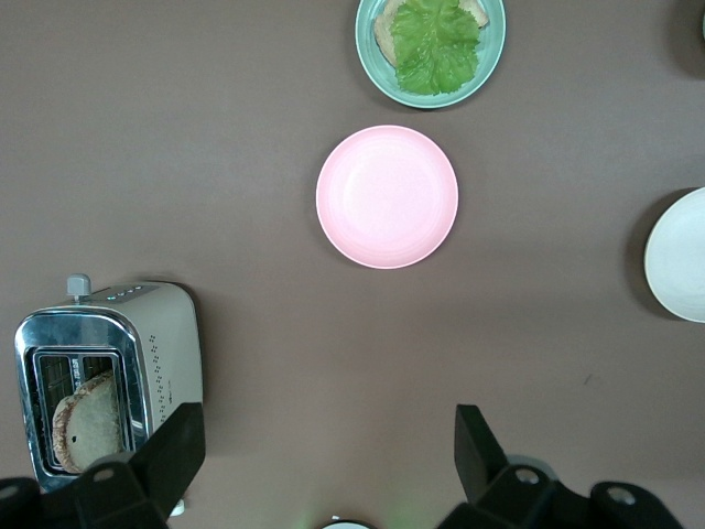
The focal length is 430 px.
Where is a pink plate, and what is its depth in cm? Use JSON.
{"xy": [388, 186], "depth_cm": 61.9}
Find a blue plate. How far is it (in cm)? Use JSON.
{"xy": [382, 74], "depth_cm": 58.9}
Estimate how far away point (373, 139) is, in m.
0.601
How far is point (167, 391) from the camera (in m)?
0.556
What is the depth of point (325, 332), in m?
0.661
